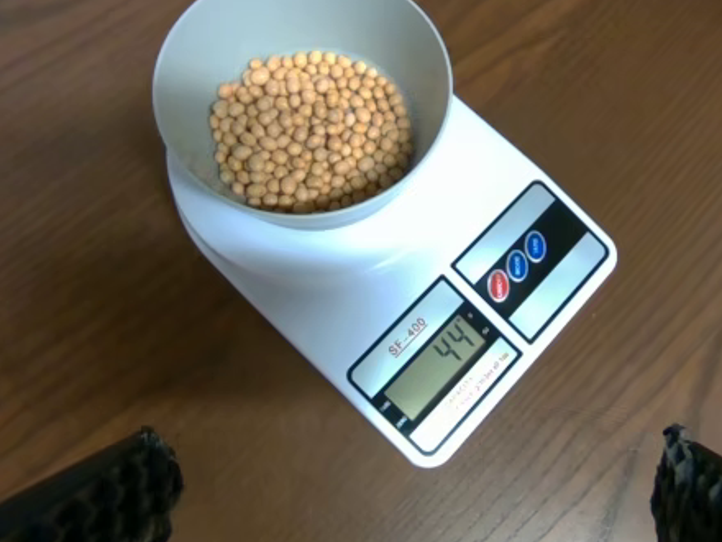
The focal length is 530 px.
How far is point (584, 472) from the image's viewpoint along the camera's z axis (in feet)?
0.818

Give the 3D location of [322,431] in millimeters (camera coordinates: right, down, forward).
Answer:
(-18, 78, 260)

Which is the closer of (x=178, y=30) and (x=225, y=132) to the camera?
(x=178, y=30)

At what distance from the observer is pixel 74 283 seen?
286mm

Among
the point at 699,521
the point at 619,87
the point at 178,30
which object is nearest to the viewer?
the point at 699,521

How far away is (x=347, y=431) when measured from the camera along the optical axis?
0.853 feet

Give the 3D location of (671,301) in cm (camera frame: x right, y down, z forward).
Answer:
(16.9, 1.7, 27.2)

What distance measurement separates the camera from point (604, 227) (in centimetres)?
28.6

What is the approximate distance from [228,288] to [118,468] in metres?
0.198

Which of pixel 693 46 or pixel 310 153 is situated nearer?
pixel 310 153

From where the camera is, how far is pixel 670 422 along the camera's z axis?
0.833ft

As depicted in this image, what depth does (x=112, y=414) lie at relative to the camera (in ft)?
0.874

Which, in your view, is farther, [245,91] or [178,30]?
[245,91]

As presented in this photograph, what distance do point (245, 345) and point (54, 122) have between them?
167mm

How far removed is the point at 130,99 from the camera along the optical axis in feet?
1.041

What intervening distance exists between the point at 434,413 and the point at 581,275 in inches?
4.07

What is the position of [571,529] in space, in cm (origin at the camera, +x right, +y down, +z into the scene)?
(10.1, 12.4, 24.2)

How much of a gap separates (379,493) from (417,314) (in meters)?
0.087

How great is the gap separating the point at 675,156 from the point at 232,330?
270 mm

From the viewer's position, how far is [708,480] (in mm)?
80

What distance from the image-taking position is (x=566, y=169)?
29.7cm

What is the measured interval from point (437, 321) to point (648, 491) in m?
0.135

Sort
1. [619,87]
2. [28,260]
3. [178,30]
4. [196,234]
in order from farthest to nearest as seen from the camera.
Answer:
[619,87] → [28,260] → [196,234] → [178,30]
